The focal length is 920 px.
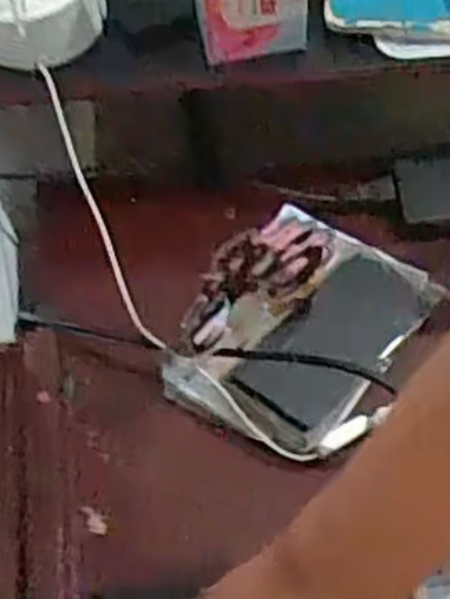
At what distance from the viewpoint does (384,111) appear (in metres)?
0.65

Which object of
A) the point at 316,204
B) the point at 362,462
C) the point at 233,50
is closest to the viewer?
the point at 362,462

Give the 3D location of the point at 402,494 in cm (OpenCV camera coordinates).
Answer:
(7.0, 7.7, 35.3)

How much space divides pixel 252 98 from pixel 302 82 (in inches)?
1.38

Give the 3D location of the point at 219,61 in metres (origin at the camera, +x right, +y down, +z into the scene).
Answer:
(-0.002, -0.152, 0.617)

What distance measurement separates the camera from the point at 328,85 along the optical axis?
0.63 metres

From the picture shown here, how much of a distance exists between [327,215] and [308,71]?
0.11 meters

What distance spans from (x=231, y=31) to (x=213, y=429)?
25.8cm

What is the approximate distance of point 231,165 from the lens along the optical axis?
26.42 inches

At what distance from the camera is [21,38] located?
0.60 meters

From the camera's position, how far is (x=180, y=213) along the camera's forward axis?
696 mm

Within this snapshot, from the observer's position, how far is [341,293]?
0.68 m

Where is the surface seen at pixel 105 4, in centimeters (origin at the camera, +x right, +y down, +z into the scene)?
(-7.4, -18.5, 62.2)

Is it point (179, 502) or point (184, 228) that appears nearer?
point (179, 502)

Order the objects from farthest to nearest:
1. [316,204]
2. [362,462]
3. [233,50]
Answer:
[316,204], [233,50], [362,462]

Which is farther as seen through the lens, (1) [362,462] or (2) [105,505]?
(2) [105,505]

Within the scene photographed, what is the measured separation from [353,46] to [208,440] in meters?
0.28

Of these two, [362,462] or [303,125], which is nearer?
[362,462]

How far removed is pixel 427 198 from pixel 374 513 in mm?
368

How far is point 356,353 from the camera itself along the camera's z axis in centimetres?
69.5

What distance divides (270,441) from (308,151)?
0.683ft

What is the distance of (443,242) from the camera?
2.254 ft

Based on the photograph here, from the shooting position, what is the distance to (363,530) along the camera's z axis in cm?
36.4
